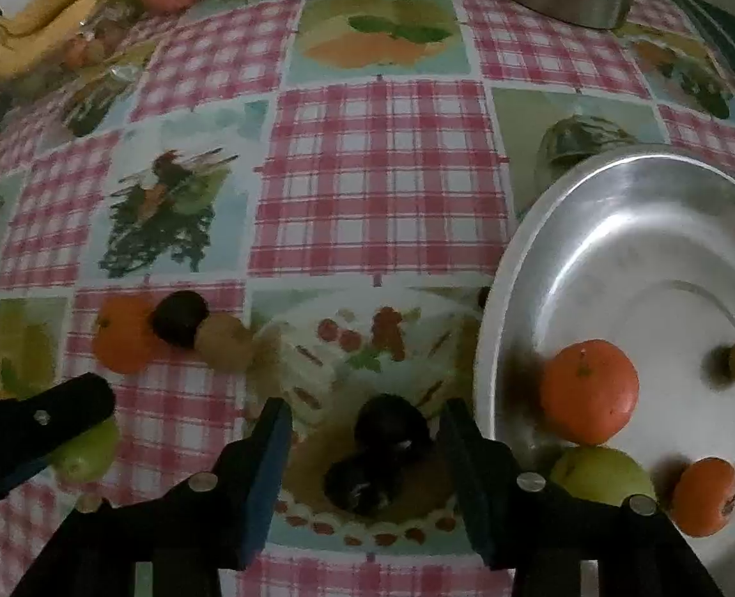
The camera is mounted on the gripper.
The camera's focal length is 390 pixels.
Estimate the distance from the camera to pixel x=415, y=214. Roughly is fine. Don't use digits.
=> Eighteen centimetres
How far back from the lens is pixel x=76, y=139? Roughly is fine. Don't use digits.
=> Twenty-three centimetres
Camera-wise, pixel x=420, y=465 or pixel x=488, y=40, which is closer?
=> Pixel x=420, y=465
What's the distance from my viewpoint to pixel x=327, y=245? Roughly is fine. Don't use digits.
=> Eighteen centimetres
What is the distance between the camera and pixel x=534, y=151? Roughly is fine. Don't use digits.
=> Eighteen centimetres
